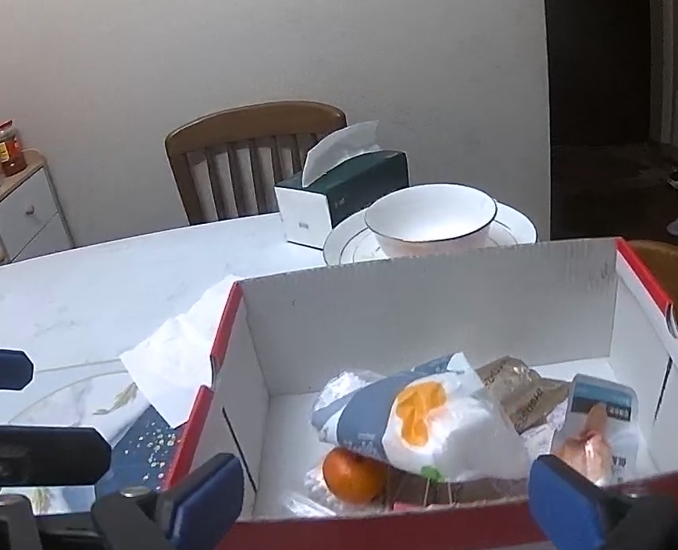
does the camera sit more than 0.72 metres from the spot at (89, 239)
yes
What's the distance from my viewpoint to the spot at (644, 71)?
I'd say 2.70 metres.
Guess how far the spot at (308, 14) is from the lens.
The spot at (308, 14) sits about 1.25 metres away.
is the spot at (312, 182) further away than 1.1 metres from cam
no
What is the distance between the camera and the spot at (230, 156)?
Looks like 1.40 metres.
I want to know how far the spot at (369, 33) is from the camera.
It's 1.27 metres away.
